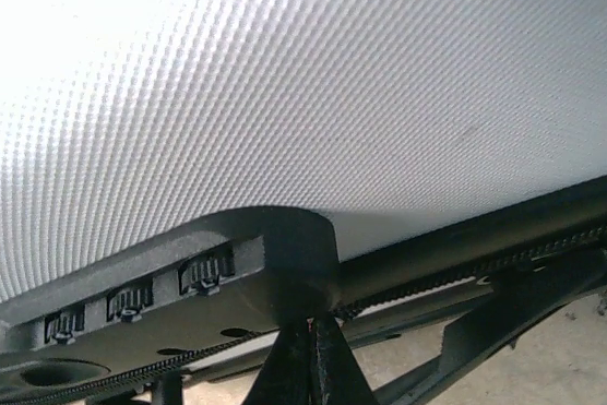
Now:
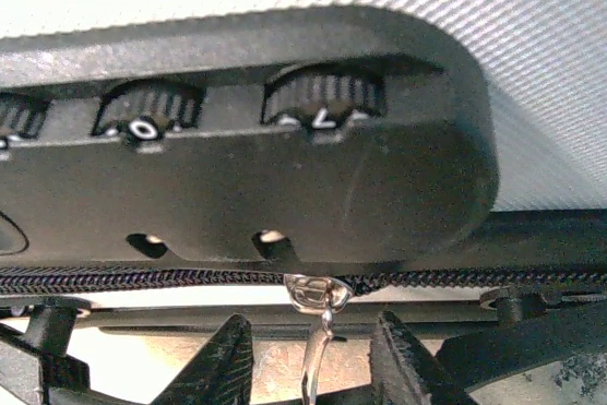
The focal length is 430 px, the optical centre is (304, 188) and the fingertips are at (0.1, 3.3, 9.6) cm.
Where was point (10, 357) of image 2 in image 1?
out of view
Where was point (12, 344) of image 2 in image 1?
out of view
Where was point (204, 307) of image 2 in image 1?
[260, 350]
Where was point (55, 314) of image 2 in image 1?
[166, 385]
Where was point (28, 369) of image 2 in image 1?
out of view
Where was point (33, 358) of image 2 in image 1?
out of view
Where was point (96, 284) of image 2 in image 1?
[164, 367]
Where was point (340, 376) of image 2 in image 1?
[407, 360]
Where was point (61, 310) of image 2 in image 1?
[169, 380]
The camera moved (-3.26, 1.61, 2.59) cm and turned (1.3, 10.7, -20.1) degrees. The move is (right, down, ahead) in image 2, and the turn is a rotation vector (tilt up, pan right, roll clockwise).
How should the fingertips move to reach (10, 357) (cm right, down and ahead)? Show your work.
Same point in image 1: out of view, so can't triangulate
Depth by eye: about 13.0 cm
Right of the camera = (x - centre x) * depth / focal length = (10 - 304) * 13.0 / 430 = -8.9 cm
Down from the camera = (y - centre y) * depth / focal length = (357 - 188) * 13.0 / 430 = 5.1 cm
From the fingertips = (right, down, depth) - fingertips = (-8.9, 5.1, 13.0) - (0.1, 3.3, 9.6) = (-9.0, 1.8, 3.4) cm
Would closing now pinch that exact spot? no
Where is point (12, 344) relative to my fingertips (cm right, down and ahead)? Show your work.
Same point in image 1: out of view, so can't triangulate
Depth by eye: about 13.1 cm
Right of the camera = (x - centre x) * depth / focal length = (12 - 304) * 13.1 / 430 = -8.9 cm
Down from the camera = (y - centre y) * depth / focal length = (344 - 188) * 13.1 / 430 = 4.8 cm
From the fingertips = (right, down, depth) - fingertips = (-8.9, 4.8, 13.1) - (0.1, 3.3, 9.6) = (-9.0, 1.5, 3.5) cm
Would closing now pinch that exact spot? no
